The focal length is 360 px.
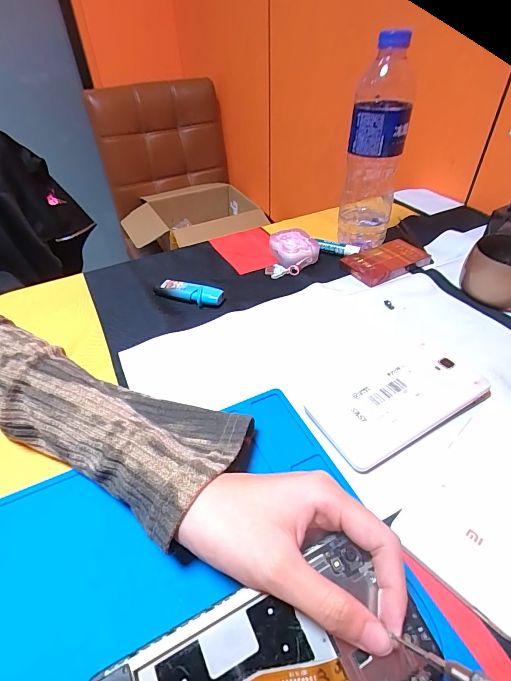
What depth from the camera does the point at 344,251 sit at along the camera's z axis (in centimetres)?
47.3

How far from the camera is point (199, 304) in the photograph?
0.407m

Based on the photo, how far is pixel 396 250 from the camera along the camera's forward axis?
458 millimetres

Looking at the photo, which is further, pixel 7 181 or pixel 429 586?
pixel 7 181

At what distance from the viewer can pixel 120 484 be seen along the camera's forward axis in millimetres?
216

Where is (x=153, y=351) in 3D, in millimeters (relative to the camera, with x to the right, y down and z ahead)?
(-105, 11, 373)

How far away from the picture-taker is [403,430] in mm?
268

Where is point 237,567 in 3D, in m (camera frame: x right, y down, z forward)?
(-0.009, 0.107, 0.172)

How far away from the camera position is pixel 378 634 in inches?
6.29

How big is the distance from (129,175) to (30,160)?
50.5 centimetres

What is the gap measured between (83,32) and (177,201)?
2.315 feet

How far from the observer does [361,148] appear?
0.412 meters

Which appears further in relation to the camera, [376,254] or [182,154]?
[182,154]

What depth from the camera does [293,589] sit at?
0.162 meters

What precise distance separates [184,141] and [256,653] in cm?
132.3

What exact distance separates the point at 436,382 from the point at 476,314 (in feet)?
0.458

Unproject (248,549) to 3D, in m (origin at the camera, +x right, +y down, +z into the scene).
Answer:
(-0.003, 0.099, 0.172)

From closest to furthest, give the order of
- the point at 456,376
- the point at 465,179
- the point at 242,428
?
the point at 242,428, the point at 456,376, the point at 465,179

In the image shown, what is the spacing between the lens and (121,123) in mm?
1131

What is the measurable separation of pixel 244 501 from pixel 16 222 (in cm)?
77.9

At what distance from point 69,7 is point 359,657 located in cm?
184.4

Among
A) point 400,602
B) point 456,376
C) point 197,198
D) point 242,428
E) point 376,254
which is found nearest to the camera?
point 400,602

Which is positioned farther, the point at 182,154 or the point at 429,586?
the point at 182,154
